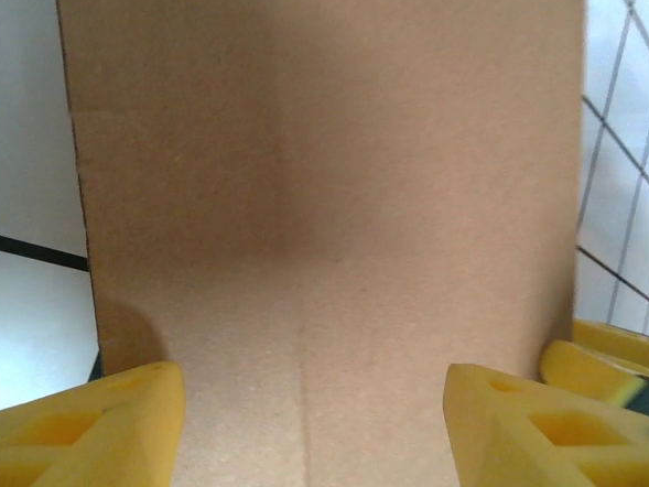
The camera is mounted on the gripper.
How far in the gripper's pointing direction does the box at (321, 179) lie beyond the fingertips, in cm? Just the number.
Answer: 5.1
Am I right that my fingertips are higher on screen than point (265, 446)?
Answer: Yes.
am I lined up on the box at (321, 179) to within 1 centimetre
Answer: No.
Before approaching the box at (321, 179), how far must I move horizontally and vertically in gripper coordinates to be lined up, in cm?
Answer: 0.2 to the right, 2.8 up
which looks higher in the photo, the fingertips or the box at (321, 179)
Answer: The box at (321, 179).
